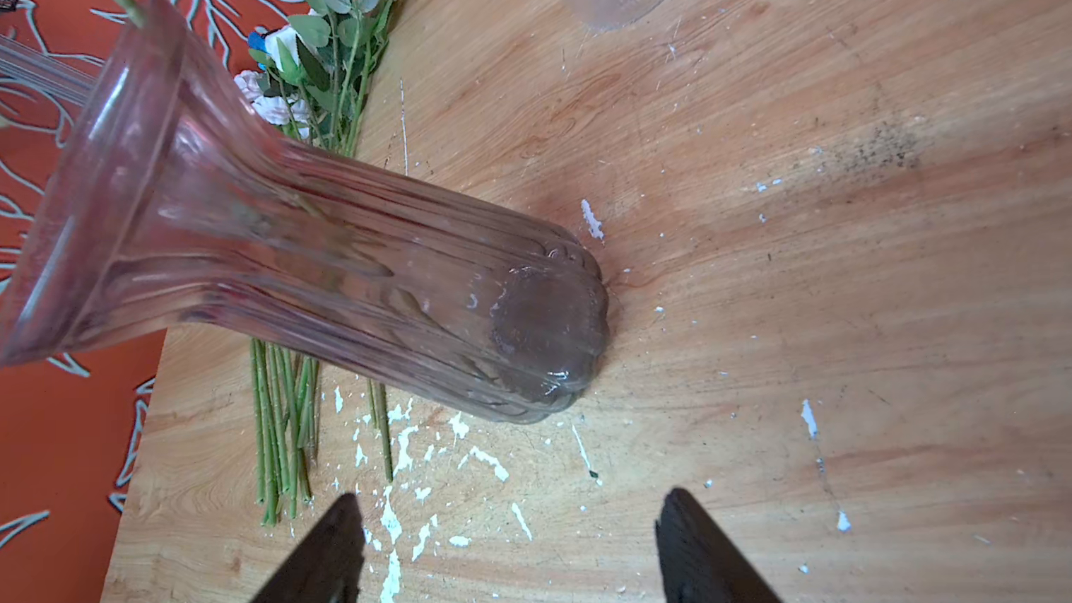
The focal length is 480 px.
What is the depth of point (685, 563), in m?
0.082
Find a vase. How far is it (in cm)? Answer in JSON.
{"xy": [197, 219], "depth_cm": 11.3}
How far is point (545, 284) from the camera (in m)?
0.215
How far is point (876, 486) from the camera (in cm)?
16.8
